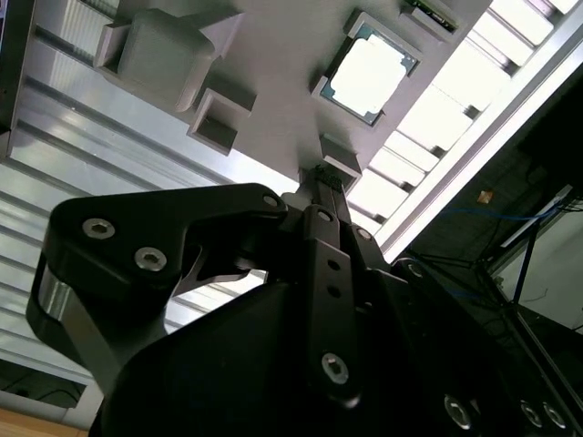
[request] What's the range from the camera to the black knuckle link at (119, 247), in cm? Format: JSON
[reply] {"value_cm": 7.5}
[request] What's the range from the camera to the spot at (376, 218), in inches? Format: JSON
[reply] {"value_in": 13.4}
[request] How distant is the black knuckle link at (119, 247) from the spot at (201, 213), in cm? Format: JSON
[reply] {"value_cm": 2.6}
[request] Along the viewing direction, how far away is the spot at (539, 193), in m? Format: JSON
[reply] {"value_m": 1.236}
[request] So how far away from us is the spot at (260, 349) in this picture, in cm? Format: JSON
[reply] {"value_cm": 7.1}
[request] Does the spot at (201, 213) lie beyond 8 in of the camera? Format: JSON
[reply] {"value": false}
